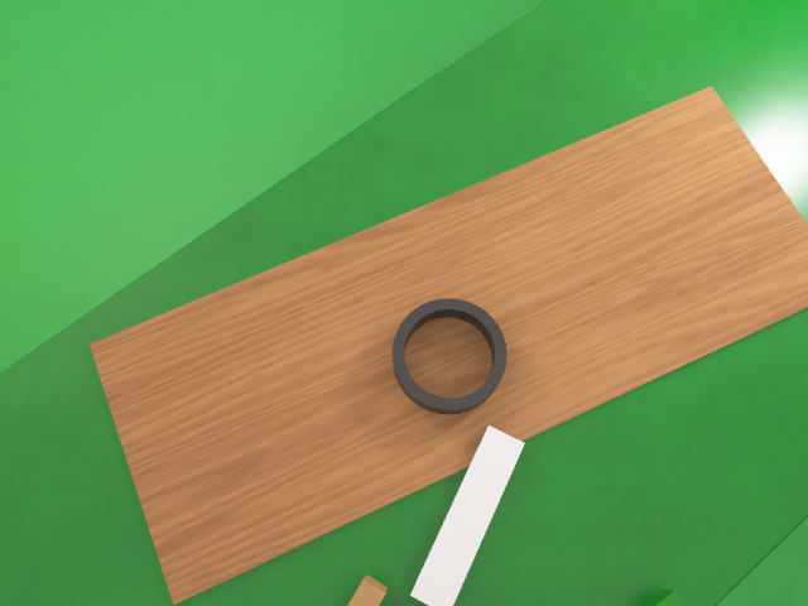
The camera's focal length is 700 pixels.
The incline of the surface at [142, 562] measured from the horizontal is 0 degrees.
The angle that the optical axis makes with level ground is 72 degrees.
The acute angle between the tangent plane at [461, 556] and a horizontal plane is 0 degrees.
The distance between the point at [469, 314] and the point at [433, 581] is 214 mm.
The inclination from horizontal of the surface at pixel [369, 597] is 0 degrees.
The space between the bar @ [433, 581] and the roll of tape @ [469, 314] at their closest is 19 mm.
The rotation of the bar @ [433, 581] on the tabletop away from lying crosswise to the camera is 63 degrees.
